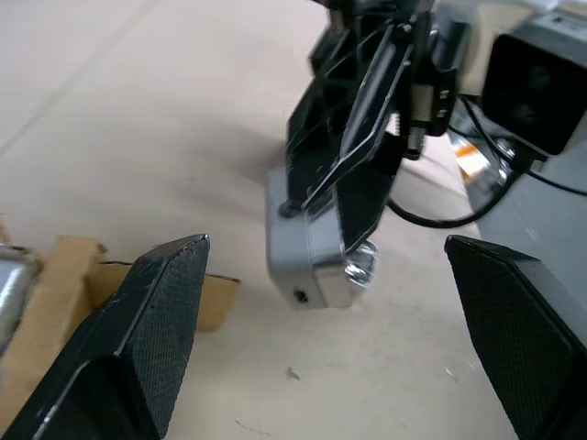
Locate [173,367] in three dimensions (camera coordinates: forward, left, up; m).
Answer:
(0.075, 0.025, -0.030)

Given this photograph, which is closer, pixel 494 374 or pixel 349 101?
pixel 494 374

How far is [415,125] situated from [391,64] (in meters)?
0.046

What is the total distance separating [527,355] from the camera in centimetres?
6.8

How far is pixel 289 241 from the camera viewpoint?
104 millimetres

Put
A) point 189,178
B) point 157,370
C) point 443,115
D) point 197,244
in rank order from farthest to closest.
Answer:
point 189,178, point 443,115, point 197,244, point 157,370

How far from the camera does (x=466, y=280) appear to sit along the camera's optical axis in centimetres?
9.4

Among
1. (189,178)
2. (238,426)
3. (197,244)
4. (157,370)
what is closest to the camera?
(157,370)

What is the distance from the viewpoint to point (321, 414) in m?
0.197

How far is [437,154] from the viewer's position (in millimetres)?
419

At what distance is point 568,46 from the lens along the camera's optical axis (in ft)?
0.380

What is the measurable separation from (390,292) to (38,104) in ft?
0.960

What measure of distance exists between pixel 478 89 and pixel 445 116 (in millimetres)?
21

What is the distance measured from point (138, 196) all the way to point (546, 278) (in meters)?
0.233

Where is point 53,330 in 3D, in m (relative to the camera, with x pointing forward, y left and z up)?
(0.143, 0.096, -0.043)

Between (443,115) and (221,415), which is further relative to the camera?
(221,415)

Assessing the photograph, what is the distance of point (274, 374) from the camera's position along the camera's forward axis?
0.661ft

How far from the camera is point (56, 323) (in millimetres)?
145

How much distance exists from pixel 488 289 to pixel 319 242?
4.3 centimetres

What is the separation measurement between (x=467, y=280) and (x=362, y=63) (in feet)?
0.226

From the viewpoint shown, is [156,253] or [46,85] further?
[46,85]

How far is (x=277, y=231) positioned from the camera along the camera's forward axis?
0.106 meters

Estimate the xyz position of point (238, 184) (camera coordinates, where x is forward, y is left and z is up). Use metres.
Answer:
(0.280, 0.044, 0.029)
